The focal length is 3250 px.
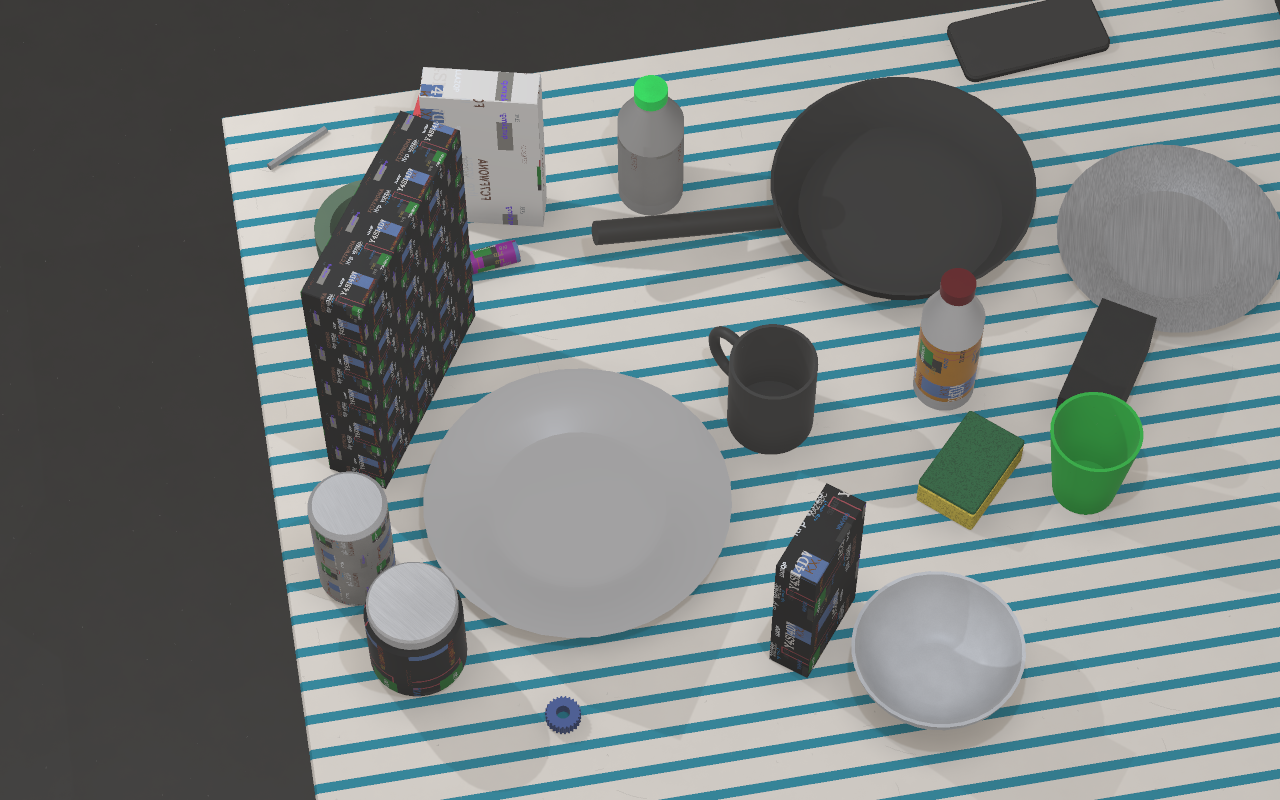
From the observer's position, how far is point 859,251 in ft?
9.634

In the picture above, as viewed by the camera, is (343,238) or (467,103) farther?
(467,103)

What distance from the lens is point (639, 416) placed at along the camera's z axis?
2838mm

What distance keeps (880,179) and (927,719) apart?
0.550 metres

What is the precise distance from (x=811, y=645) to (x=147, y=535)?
1.382 metres

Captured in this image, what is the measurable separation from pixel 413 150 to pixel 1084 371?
619 millimetres

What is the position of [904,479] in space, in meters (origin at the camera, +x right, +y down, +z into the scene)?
(0.230, 0.069, 2.819)

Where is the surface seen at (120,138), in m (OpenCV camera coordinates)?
(-0.664, -0.334, 4.145)

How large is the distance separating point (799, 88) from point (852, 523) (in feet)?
1.911

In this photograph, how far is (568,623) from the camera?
2729mm

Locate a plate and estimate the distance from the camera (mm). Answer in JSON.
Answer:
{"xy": [1170, 236], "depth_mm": 2944}

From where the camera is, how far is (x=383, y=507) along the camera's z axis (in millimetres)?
2667

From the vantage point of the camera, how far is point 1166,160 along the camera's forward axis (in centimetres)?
297.7

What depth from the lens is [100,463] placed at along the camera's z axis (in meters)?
3.898

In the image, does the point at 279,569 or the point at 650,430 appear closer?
the point at 650,430

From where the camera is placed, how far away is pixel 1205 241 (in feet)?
9.651

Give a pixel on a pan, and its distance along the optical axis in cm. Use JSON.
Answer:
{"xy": [882, 189], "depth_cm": 297.2}

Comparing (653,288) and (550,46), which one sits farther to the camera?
(550,46)

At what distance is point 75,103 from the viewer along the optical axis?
417.4cm
